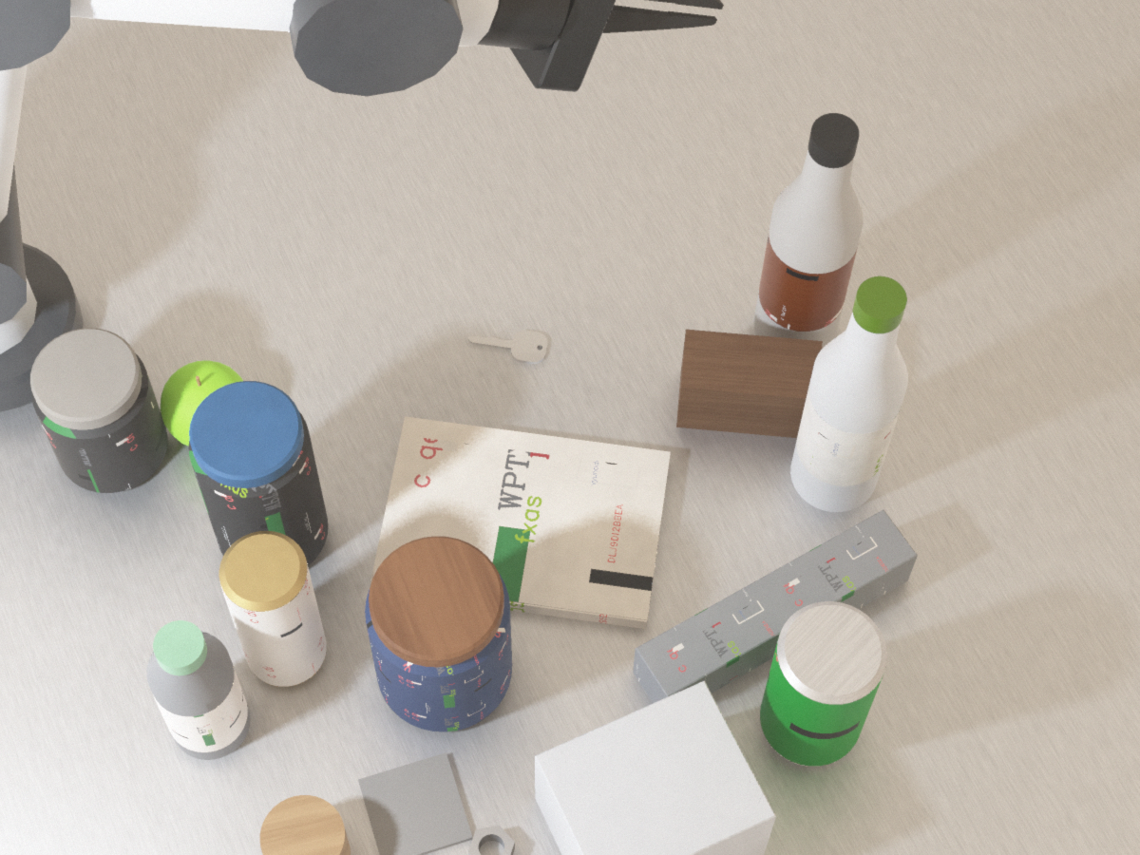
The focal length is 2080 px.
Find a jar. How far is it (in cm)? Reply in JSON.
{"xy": [257, 466], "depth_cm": 126.5}
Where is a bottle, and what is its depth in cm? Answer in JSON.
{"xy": [853, 403], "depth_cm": 129.4}
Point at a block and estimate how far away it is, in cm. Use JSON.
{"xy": [745, 383], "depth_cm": 140.3}
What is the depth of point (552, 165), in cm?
155.4
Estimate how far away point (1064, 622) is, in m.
1.385
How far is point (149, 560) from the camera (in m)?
1.399
